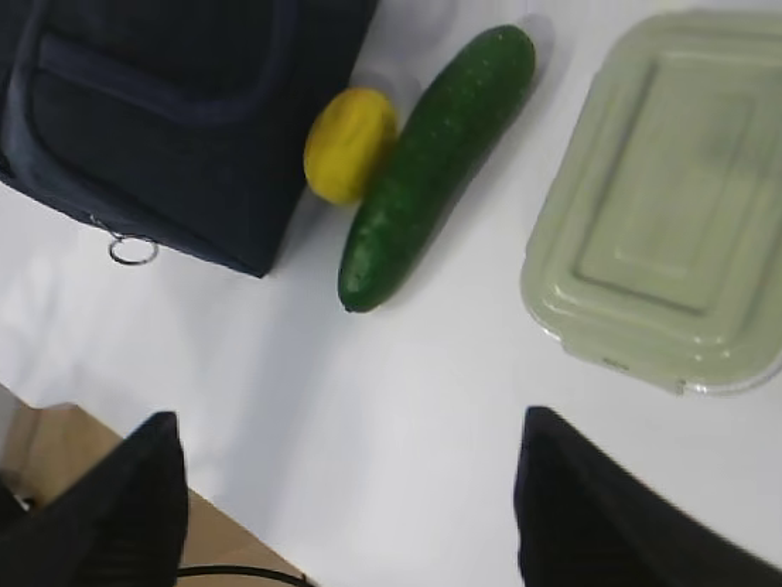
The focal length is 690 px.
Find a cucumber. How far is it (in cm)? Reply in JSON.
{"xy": [473, 99], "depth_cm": 35.4}
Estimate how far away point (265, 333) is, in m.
0.445
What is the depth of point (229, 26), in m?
0.353
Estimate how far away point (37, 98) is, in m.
0.316
